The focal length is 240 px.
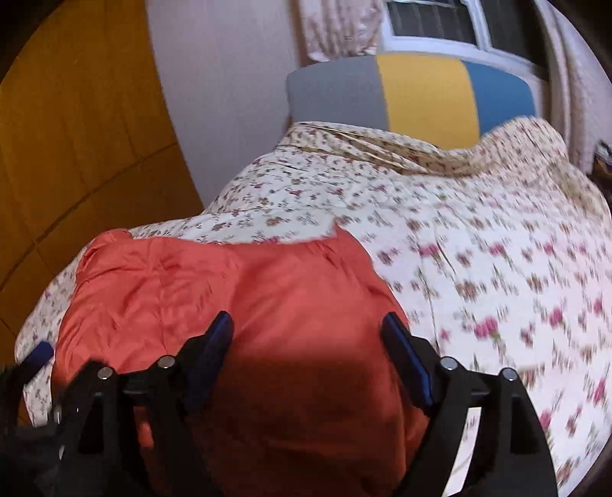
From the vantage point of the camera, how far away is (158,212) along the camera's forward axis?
4.268 ft

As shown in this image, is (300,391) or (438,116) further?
(438,116)

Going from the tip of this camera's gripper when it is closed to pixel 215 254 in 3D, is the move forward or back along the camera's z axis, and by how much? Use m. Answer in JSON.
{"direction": "forward", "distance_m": 0.028}

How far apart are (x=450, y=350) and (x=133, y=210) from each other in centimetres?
151.3

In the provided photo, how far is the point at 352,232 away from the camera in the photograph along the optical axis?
294mm

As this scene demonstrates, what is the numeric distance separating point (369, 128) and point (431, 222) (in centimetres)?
65.1

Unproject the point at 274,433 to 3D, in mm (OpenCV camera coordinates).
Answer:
(-14, 78, 82)

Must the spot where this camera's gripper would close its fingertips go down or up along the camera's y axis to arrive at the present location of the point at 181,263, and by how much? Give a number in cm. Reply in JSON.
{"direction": "up", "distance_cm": 3.2}

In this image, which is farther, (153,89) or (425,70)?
(153,89)

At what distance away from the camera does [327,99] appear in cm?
78.0

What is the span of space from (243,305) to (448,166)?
0.847m

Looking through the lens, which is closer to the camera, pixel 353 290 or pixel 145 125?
pixel 353 290

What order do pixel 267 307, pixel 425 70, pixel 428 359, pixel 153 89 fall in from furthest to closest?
pixel 153 89 → pixel 425 70 → pixel 267 307 → pixel 428 359

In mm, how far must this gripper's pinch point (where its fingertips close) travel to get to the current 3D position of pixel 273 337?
23

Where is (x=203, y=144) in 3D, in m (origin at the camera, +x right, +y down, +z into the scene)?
(-0.698, -0.773, 1.382)

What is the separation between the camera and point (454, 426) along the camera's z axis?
0.130 feet

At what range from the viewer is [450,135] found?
0.687m

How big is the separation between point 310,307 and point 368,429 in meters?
0.070

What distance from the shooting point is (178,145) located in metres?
1.391

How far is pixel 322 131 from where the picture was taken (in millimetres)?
816

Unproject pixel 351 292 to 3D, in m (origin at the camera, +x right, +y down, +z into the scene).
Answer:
(0.027, 0.020, 0.135)

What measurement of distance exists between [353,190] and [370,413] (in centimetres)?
50.6

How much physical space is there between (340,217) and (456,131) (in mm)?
764

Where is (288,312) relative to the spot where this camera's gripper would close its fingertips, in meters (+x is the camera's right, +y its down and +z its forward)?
(-0.010, -0.007, -0.006)

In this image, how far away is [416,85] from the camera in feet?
2.129

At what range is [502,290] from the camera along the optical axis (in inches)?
7.07

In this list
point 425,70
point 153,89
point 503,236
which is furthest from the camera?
point 153,89
